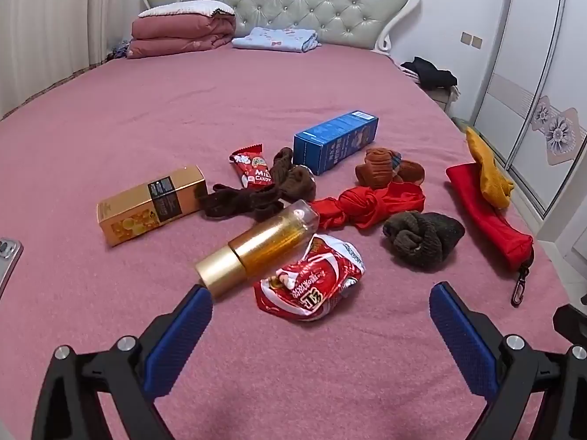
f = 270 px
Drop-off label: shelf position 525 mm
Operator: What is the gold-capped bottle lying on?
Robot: The pink bed cover
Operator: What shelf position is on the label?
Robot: The label gives a shelf position of 525 mm.
Operator: Is the crumpled red snack wrapper at pixel 309,284's width under 8.8 cm? Return JSON.
Robot: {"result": true}
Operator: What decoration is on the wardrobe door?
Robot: A flower pattern
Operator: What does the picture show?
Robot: A robot gripper's two jaws are in front of a pink-covered bed scattered with boxes, wrappers, bundled cloth items and a gold-capped bottle.
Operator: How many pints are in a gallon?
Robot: There are 8 pints in a gallon.
